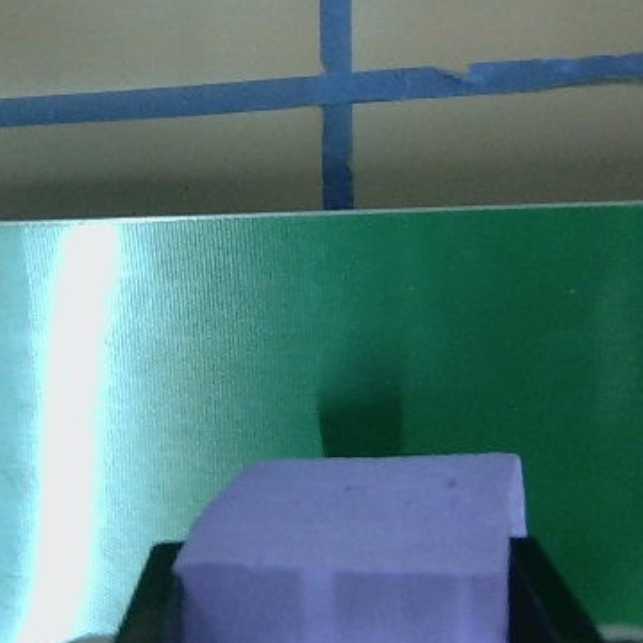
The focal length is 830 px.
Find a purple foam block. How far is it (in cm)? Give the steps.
Location: (343, 583)
Edge pixels: (181, 584), (506, 584)
Apparent size = 506 − 181 = 325 px
Physical size ≈ 5.2 cm
Depth = focal length × physical size ÷ apparent size = 830 × 5.2 ÷ 325 = 13.3 cm
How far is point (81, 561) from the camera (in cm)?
22.5
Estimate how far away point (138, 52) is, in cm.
27.9
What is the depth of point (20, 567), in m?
0.229
